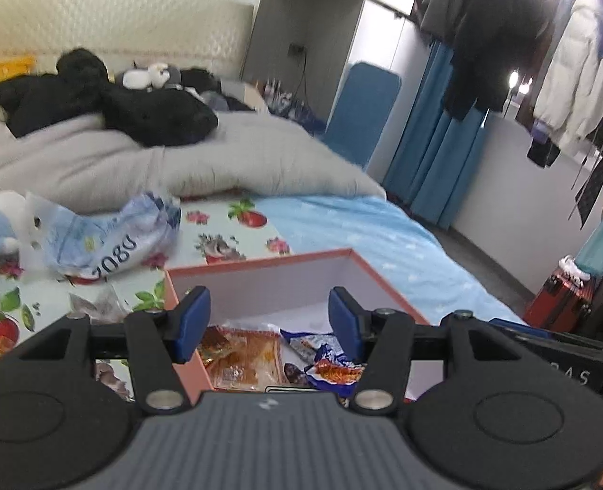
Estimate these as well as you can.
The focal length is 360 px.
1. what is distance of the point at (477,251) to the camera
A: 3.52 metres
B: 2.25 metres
B
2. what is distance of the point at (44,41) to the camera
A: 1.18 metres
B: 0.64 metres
A
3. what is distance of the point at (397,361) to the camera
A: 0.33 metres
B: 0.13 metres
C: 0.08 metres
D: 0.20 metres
C
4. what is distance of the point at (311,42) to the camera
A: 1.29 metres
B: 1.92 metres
B
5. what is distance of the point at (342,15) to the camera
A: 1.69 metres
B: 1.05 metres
A
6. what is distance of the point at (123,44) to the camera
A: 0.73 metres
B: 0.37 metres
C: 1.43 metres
C
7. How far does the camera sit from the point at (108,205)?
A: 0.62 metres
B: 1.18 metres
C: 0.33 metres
A
